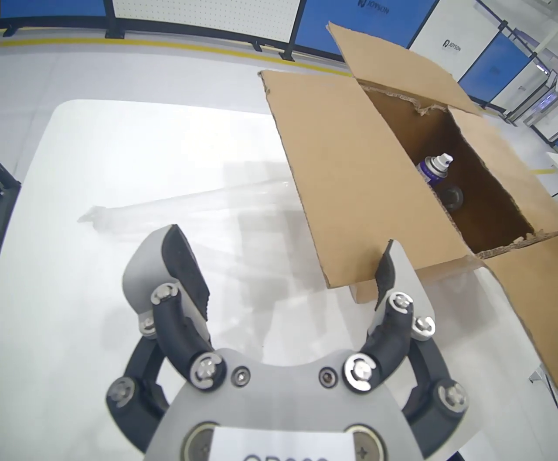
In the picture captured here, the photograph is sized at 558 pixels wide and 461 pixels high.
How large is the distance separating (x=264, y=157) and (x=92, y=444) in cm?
39.8

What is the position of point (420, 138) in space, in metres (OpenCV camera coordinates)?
(0.235, -0.160, 0.350)

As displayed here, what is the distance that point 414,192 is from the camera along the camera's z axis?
161mm

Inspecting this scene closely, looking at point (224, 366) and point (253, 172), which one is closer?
point (224, 366)

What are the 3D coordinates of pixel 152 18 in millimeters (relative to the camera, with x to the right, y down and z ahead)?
(-1044, -1686, 1499)

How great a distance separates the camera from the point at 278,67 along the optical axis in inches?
75.94

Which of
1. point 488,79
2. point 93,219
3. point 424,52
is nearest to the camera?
point 93,219

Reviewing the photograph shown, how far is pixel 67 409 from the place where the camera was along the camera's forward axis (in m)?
0.159

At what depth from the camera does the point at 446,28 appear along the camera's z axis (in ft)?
7.352

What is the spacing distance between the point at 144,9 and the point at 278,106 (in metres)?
2.258

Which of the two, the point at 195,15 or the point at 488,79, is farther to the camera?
the point at 488,79

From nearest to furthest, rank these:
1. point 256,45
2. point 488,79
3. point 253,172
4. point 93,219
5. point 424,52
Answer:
point 93,219, point 253,172, point 256,45, point 424,52, point 488,79

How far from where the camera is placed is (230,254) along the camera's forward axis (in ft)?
0.879

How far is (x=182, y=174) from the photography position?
0.304 meters

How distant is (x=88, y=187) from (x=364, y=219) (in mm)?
330

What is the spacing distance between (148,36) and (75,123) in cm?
207.6

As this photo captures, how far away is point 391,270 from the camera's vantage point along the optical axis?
0.320 ft

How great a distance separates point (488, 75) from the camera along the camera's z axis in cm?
303.8

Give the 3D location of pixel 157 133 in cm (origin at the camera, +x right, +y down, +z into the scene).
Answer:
(-20.3, -15.6, 32.4)

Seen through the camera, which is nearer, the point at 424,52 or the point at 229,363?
the point at 229,363

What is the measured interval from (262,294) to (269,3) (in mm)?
2496

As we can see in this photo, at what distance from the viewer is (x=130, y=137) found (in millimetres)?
306

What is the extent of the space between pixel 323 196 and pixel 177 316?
0.382ft
